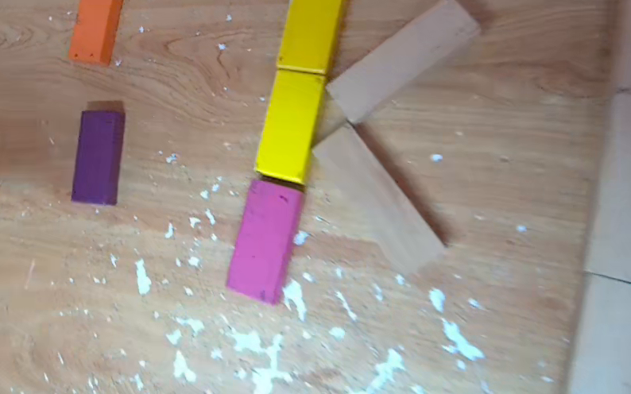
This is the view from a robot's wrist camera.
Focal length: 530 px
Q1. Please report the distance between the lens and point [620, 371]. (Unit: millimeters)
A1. 275 millimeters, roughly.

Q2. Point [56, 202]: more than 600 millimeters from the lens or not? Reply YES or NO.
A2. NO.

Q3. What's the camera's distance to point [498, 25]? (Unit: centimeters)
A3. 31 centimeters.

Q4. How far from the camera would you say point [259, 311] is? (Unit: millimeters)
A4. Around 320 millimeters.

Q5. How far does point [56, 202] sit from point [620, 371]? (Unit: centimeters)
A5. It's about 32 centimeters.

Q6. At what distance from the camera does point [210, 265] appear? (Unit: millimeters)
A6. The depth is 328 millimeters.

